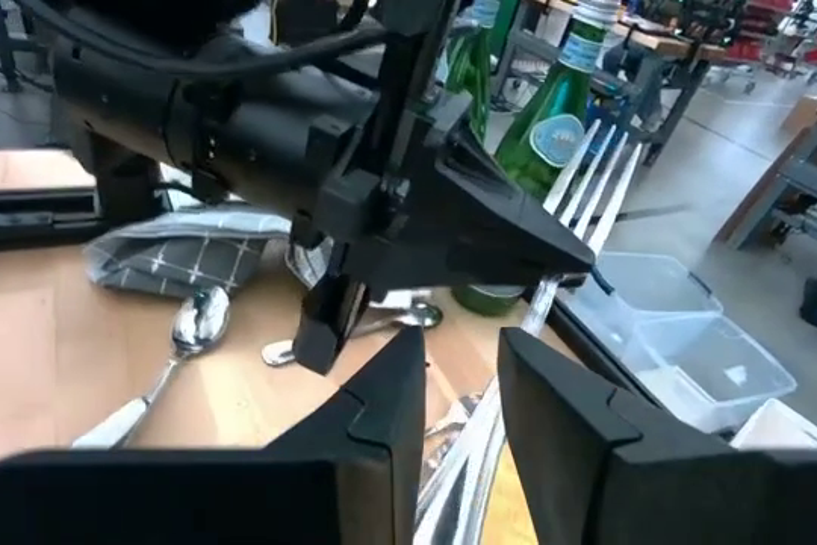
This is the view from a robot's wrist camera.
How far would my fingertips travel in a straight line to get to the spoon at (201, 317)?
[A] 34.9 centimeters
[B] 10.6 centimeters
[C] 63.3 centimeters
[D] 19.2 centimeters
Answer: A
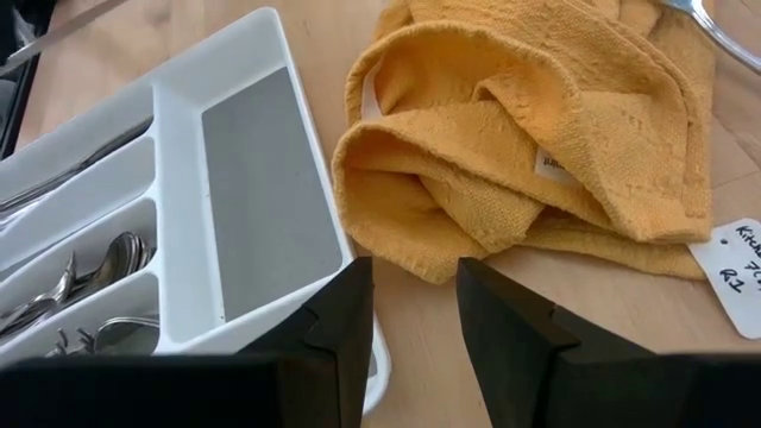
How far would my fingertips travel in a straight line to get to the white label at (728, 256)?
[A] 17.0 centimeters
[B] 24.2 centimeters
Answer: A
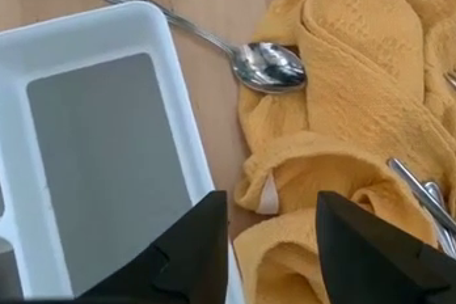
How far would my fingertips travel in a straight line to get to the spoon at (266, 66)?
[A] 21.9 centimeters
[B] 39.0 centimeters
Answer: A
